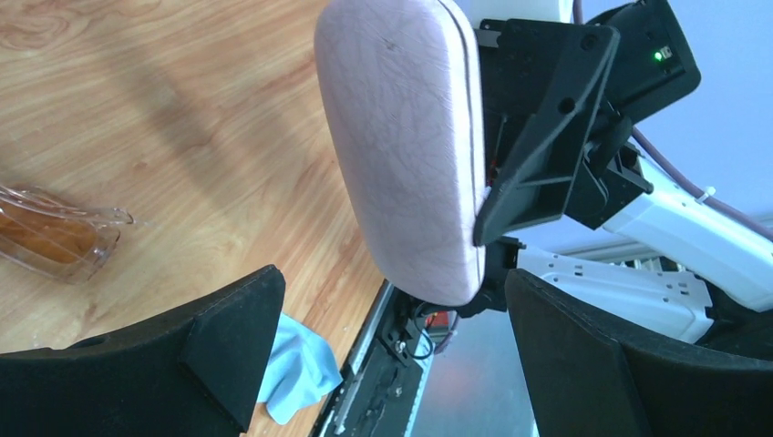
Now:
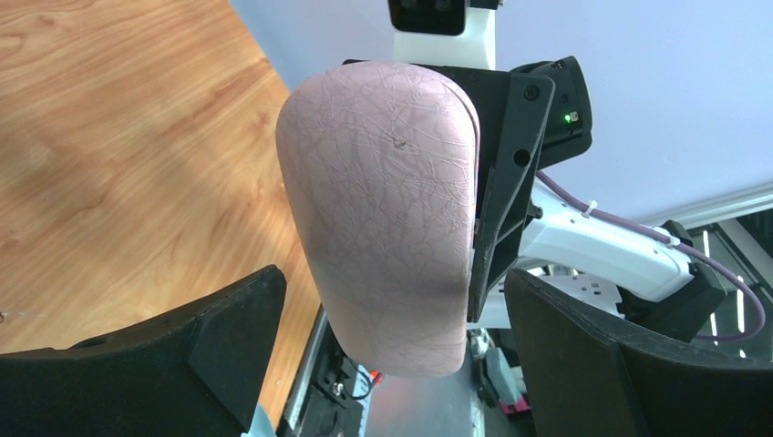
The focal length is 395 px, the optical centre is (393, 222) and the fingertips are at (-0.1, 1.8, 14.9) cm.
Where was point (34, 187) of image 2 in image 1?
[159, 121]
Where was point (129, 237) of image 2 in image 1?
[229, 175]
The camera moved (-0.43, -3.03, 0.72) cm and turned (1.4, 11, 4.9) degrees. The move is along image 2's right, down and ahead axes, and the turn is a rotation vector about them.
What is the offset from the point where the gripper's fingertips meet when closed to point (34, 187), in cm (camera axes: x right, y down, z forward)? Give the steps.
In image 1: (159, 121)
Lens distortion: small
Without the rotation = (159, 121) rotated by (-1.4, -11, -4.9) degrees = (35, 143)
Parallax in y = 143 - 187 = -44 px
Pixels from centre = 143 - 222 = -79 px
Depth = (focal length * move down - pixels from centre * move ahead) / parallax = (395 * (-3.03) - (-79) * 0.72) / (-44) = (-1196.85 - (-56.88)) / (-44) = -1139.97 / (-44) = 25.9 cm
Right of the camera ~ -23.9 cm
Down from the camera ~ -2.4 cm
Offset = (right, down, depth) - fingertips = (-23.9, -2.4, 25.9) - (-0.1, 1.8, 14.9) = (-23.8, -4.2, 11.0) cm
Is that point where the fingertips would close? no
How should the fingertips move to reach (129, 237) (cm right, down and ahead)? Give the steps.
In image 1: (229, 175)
Lens distortion: small
Without the rotation = (229, 175) rotated by (-1.4, -11, -4.9) degrees = (128, 199)
Parallax in y = 199 - 237 = -38 px
Pixels from centre = 199 - 222 = -23 px
Depth = (focal length * move down - pixels from centre * move ahead) / parallax = (395 * (-3.03) - (-23) * 0.72) / (-38) = (-1196.85 - (-16.56)) / (-38) = -1180.29 / (-38) = 31.1 cm
Right of the camera ~ -21.0 cm
Down from the camera ~ 1.2 cm
Offset = (right, down, depth) - fingertips = (-21.0, 1.2, 31.1) - (-0.1, 1.8, 14.9) = (-20.9, -0.6, 16.2) cm
Is that point where the fingertips would close? no
